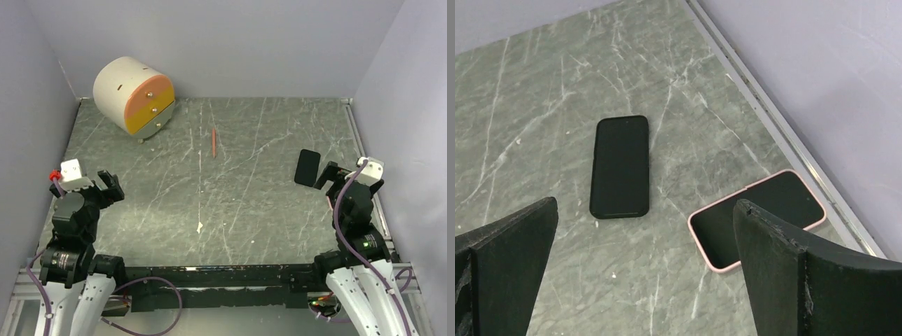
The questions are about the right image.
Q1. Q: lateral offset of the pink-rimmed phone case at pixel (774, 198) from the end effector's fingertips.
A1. It's 14.7 centimeters to the right.

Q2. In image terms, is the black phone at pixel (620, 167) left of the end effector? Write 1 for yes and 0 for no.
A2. 1

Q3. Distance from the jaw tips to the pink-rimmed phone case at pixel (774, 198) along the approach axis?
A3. Looks like 12.6 centimeters.

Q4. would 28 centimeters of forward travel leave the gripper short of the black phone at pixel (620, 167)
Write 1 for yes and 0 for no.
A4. 0

